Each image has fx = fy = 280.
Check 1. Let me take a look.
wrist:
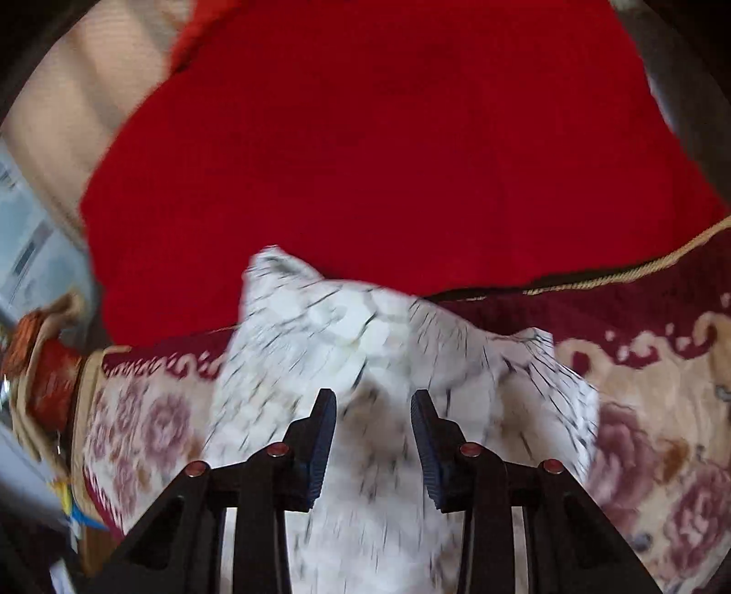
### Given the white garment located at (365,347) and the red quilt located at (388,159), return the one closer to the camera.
The white garment.

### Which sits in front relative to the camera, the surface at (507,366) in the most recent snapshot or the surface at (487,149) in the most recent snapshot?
The surface at (507,366) in the most recent snapshot.

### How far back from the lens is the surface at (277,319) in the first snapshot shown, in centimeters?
Approximately 19.4 cm.

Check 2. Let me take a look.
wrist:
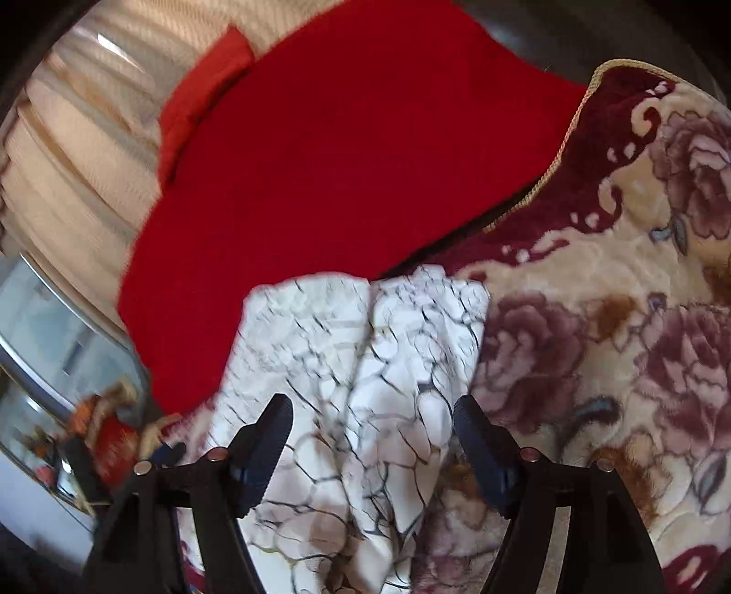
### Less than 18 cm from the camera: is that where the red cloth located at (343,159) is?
No.

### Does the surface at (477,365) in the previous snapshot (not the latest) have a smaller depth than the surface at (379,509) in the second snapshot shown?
No.

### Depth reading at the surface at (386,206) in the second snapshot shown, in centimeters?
Approximately 36.2 cm.

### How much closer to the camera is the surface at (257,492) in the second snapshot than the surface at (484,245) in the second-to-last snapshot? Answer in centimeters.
18.5 cm.

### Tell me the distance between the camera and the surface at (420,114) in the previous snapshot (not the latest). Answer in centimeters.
Approximately 22.4 cm.

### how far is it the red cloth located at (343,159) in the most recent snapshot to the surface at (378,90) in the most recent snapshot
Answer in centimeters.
Approximately 13.2 cm.

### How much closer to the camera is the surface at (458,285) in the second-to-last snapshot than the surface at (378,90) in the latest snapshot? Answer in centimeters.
4.6 cm.

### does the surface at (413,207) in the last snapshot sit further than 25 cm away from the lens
Yes.

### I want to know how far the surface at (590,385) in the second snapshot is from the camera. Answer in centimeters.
Approximately 13.5 cm.

